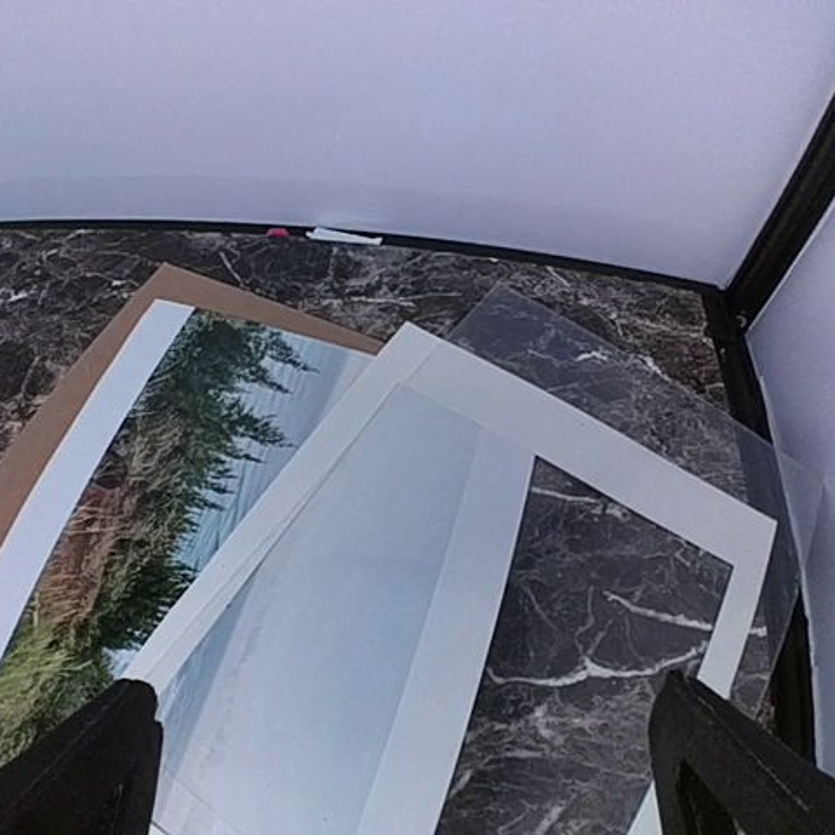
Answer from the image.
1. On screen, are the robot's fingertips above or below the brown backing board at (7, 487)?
The robot's fingertips appear below the brown backing board at (7, 487) in the photo.
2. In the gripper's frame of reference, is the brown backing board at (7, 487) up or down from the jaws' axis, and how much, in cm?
It's 10.0 cm down in the gripper's frame.
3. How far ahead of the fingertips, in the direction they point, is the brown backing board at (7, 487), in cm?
About 22.1 cm along the axis.
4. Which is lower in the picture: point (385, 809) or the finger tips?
Point (385, 809) is lower in the picture.
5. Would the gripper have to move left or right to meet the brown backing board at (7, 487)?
Left, as far as I can tell.
